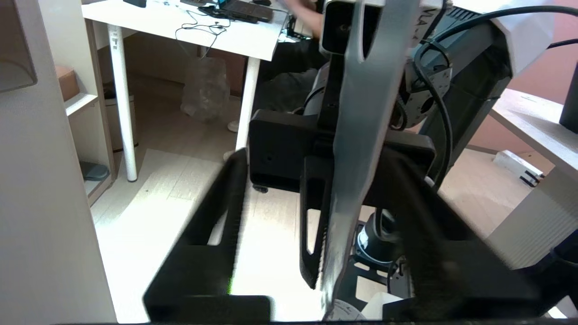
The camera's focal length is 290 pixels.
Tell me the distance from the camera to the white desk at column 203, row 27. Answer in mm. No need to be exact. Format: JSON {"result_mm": 995}
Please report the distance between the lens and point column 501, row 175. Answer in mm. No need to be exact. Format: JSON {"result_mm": 2340}
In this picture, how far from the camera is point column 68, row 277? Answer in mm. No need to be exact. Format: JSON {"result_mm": 389}
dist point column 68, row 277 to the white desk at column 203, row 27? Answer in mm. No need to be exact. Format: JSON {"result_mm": 870}
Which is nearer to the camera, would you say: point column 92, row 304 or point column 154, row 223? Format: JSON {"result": "point column 92, row 304"}
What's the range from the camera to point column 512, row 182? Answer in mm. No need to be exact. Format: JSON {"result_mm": 2309}
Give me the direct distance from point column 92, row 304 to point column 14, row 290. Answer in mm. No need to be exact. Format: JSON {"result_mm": 160}
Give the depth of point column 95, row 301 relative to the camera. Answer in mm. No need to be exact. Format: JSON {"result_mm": 462}
